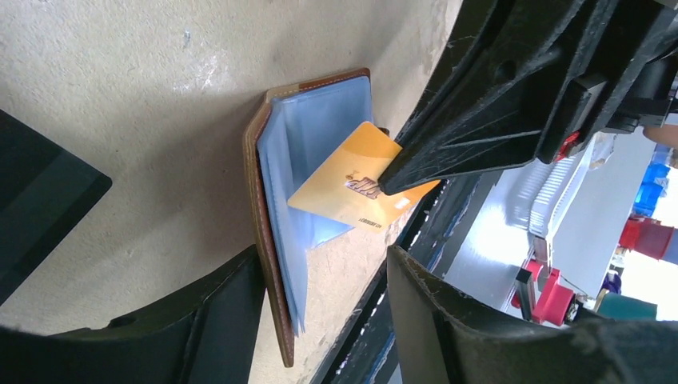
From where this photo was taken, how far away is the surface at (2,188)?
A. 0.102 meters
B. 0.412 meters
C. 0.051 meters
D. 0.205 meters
A. 0.102 meters

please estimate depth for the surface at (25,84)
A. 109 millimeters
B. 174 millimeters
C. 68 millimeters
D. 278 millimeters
A. 109 millimeters

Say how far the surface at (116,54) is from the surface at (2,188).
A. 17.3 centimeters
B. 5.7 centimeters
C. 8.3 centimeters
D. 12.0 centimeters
B. 5.7 centimeters

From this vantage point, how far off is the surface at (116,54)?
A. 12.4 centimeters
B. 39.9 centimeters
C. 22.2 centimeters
A. 12.4 centimeters

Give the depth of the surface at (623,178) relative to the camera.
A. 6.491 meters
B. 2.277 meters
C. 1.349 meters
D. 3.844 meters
B. 2.277 meters

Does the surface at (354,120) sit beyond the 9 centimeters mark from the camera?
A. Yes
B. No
A. Yes

